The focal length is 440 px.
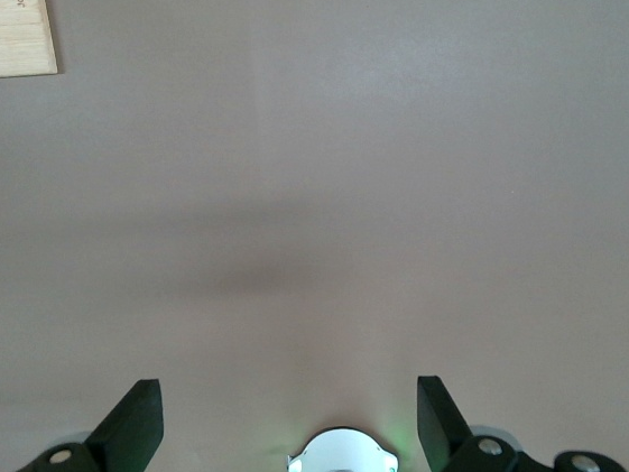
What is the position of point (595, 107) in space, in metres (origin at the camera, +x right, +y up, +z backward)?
(0.401, 0.184, -0.604)

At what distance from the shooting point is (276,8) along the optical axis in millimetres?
585

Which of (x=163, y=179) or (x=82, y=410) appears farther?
(x=82, y=410)

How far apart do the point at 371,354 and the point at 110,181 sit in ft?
1.610

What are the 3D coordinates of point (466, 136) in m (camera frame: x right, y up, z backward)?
(0.220, 0.144, -0.620)

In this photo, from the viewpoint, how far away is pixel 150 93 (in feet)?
2.029

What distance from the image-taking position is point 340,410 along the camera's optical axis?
0.740m

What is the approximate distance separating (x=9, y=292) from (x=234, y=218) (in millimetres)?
393

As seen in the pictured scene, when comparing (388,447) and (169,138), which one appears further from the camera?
(388,447)

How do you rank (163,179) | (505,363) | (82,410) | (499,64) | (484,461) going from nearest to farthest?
(484,461)
(499,64)
(163,179)
(505,363)
(82,410)

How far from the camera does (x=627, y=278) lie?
0.666 meters

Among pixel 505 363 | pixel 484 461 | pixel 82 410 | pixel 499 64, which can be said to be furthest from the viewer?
pixel 82 410

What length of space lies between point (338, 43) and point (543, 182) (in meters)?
0.361

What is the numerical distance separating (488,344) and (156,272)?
0.544 metres

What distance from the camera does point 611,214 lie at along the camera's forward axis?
642 mm

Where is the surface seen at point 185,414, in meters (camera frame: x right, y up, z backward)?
(-0.222, -0.306, -0.751)

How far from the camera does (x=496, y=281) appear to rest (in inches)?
26.55

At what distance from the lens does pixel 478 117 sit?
61.3 cm

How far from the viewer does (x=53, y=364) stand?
2.405 feet

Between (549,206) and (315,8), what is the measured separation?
0.445 metres

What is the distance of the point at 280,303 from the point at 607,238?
512 mm

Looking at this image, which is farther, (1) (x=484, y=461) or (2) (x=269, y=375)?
(2) (x=269, y=375)

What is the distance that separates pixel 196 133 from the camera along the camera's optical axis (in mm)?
631
